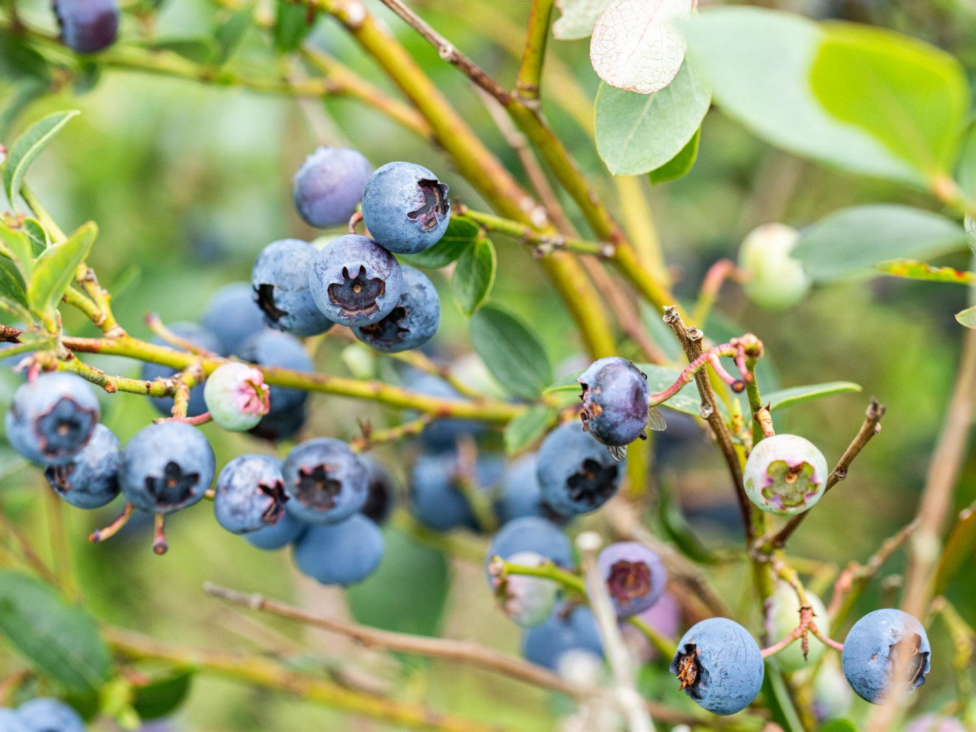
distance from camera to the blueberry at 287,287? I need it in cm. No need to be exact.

24

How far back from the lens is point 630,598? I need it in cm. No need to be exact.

25

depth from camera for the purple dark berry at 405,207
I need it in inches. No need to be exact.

9

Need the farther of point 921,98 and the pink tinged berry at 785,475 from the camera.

pink tinged berry at 785,475

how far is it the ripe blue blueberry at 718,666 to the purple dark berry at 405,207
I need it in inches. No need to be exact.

3

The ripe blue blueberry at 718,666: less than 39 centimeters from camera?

yep

